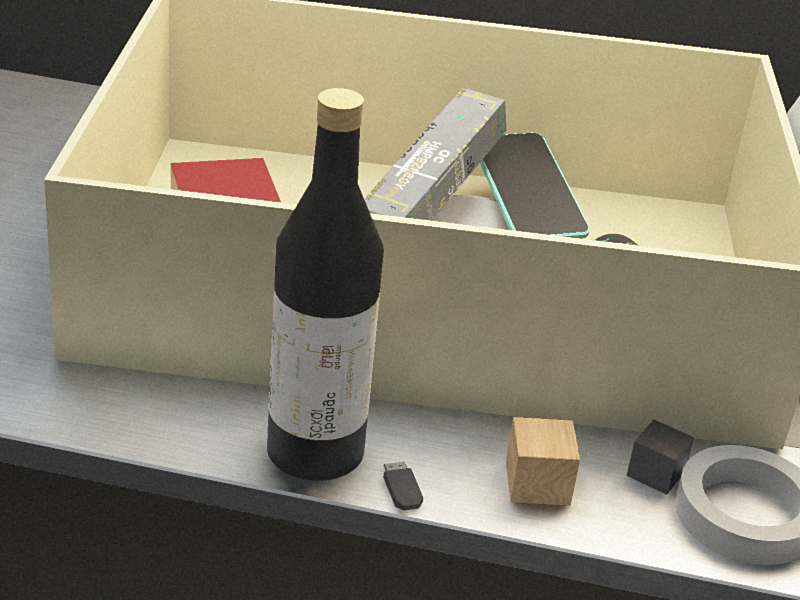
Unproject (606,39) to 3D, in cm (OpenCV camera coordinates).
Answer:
(20.2, -25.5, 139.0)

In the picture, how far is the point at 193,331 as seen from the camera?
114.1 centimetres

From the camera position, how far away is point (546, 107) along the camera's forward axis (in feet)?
4.71

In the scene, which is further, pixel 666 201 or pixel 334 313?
pixel 666 201

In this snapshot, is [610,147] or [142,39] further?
[610,147]

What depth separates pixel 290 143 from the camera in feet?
4.87

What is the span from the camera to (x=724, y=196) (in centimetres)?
147.4

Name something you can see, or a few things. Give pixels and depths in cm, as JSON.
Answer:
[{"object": "bottle", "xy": [325, 308], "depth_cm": 98.6}, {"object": "box", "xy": [440, 158], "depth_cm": 129.8}]

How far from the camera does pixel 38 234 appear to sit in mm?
1323

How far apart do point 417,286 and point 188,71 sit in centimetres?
47.3

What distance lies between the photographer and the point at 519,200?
4.408 feet

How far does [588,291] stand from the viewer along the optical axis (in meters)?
1.09

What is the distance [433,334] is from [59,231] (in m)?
0.30

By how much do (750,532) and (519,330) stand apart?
0.23 metres

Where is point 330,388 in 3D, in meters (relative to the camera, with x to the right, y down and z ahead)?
(-0.050, 0.064, 1.026)

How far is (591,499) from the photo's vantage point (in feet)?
3.56

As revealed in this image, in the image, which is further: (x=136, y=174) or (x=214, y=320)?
(x=136, y=174)

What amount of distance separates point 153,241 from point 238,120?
40.3cm
